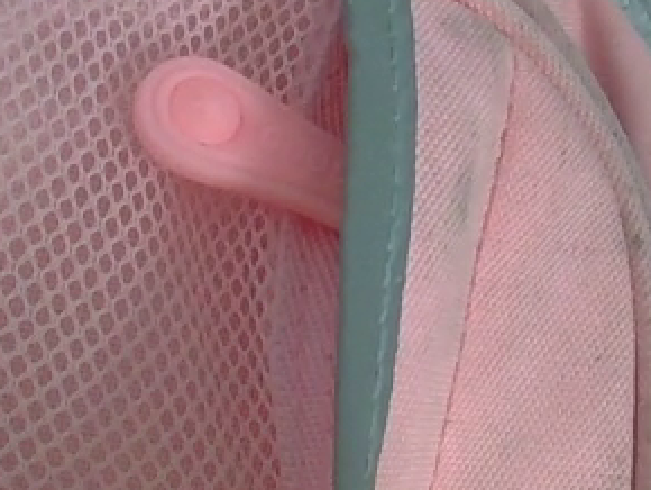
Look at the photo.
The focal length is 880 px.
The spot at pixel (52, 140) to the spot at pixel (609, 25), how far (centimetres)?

10.7

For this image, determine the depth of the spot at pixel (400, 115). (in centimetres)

10.4

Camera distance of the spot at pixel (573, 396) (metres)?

0.115

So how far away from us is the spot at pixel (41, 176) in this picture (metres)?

0.100

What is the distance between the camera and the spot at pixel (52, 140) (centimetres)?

10.0

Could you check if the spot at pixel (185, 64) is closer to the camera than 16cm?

yes

